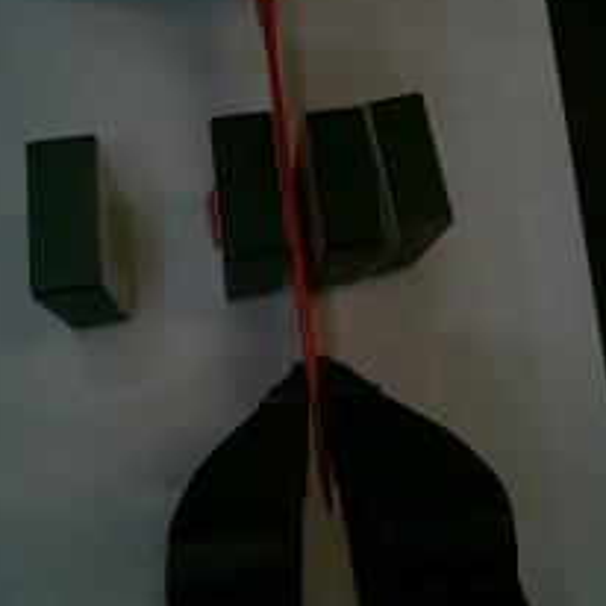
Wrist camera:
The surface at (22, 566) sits 13.6 centimetres from the camera.
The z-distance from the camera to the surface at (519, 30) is 19.1 centimetres.
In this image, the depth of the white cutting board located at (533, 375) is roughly 16.2 centimetres.
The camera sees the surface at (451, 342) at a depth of 16.2 centimetres.
